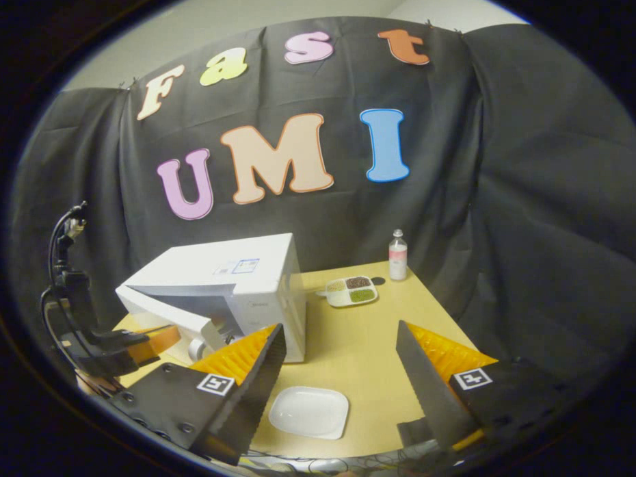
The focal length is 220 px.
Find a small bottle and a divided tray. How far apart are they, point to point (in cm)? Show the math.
Small bottle: at (398, 255), depth ≈ 68.6 cm
Divided tray: at (350, 291), depth ≈ 68.8 cm
Offset across the image ≈ 20.3 cm
Depth offset = 68.8 - 68.6 = 0.2 cm
Total distance = sqrt(offset across the image^2 + depth offset^2) = sqrt(20.3^2 + 0.2^2) = 20.3 cm
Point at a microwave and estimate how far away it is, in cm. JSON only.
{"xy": [227, 278], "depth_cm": 36.5}
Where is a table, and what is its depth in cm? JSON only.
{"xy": [371, 326], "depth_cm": 52.5}
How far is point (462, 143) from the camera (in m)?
0.67
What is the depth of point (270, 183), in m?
0.72
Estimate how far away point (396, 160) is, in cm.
71.9
